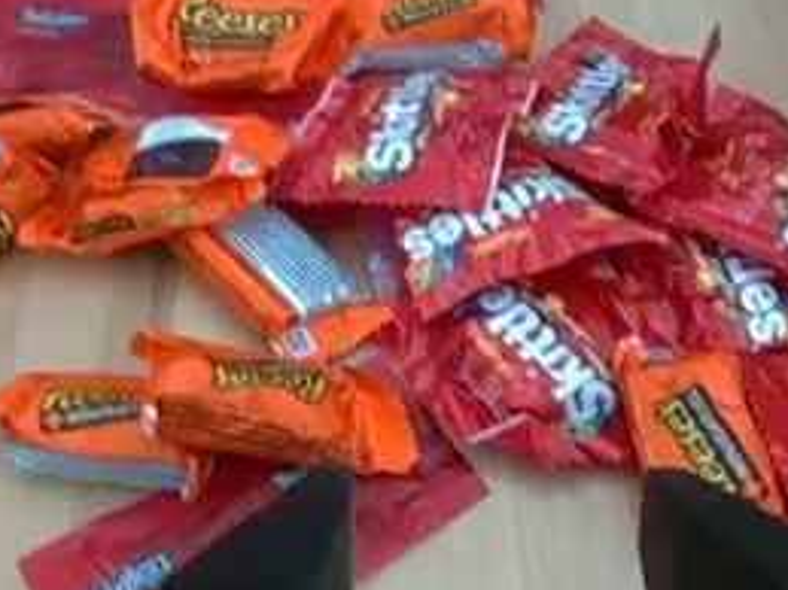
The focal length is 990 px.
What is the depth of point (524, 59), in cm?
34.0
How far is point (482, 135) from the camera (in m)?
0.30
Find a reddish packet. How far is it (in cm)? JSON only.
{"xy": [400, 141], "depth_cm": 29.7}
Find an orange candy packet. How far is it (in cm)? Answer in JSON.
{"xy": [244, 406], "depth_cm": 24.7}
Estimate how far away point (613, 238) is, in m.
0.27
